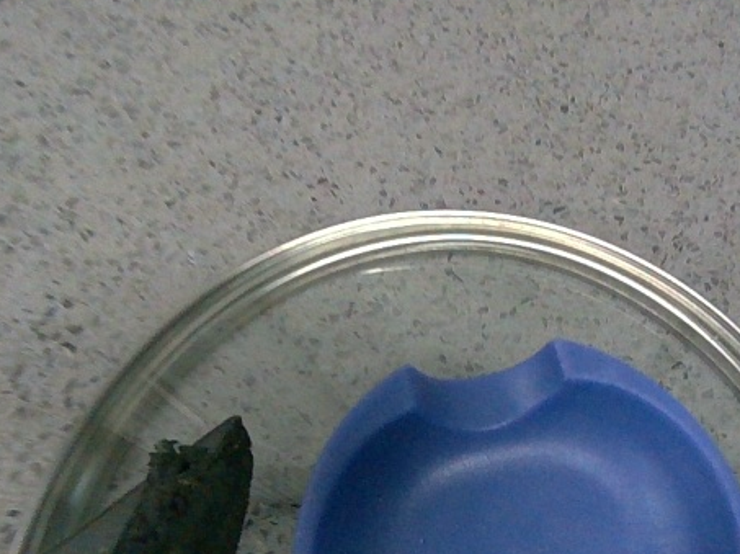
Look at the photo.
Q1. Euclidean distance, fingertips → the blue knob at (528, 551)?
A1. 18mm

